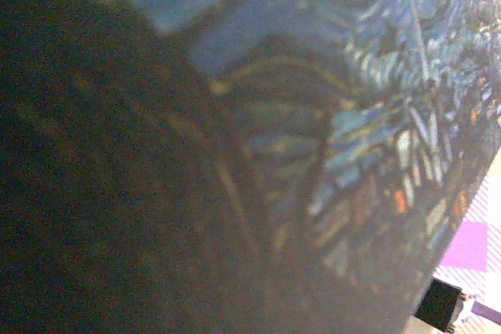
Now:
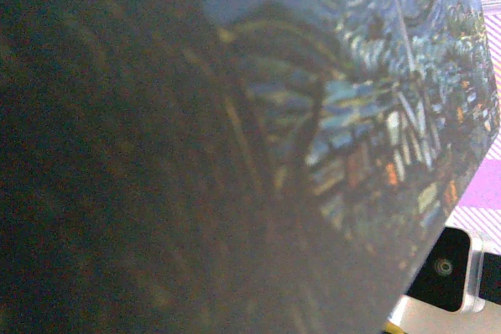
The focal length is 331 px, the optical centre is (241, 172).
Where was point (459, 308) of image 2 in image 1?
out of view
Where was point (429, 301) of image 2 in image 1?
out of view
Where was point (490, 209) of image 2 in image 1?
[464, 268]
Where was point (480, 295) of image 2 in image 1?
out of view
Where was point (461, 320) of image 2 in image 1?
out of view
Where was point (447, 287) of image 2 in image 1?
out of view
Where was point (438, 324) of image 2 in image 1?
out of view
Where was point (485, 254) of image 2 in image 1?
out of view
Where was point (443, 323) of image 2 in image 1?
out of view
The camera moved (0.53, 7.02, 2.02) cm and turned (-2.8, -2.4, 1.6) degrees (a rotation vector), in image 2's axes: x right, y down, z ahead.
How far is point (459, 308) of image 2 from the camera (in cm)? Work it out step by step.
In image 1: out of view, so can't triangulate
Depth by eye ≈ 15.5 cm
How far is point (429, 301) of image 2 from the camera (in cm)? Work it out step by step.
In image 1: out of view, so can't triangulate
Depth by eye ≈ 16.8 cm
